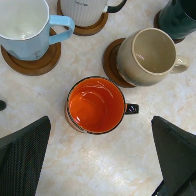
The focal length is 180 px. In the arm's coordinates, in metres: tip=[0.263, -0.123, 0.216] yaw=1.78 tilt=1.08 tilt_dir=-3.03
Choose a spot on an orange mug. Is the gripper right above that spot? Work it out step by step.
Orange mug: at (96, 105)
Going straight down, the gripper lands at: (82, 127)
Offset right in the image ≈ 0.026 m
Offset up in the image ≈ 0.042 m
Image right, in the arm's axes = (cos(yaw), sin(yaw)) = (cos(1.78), sin(1.78)) = (-0.208, 0.978)
Image up, in the arm's axes = (-sin(yaw), cos(yaw)) = (-0.978, -0.208)
Move = offset right × image right + offset up × image up = 0.026 × (-0.208, 0.978) + 0.042 × (-0.978, -0.208) = (-0.046, 0.017) m
New position = tip + move = (0.263, -0.123) + (-0.046, 0.017) = (0.217, -0.106) m
Length of the move = √((-0.046)² + 0.017²) = 0.049 m
Lined up (within 0.02 m)? 0.049 ≥ 0.02, so no
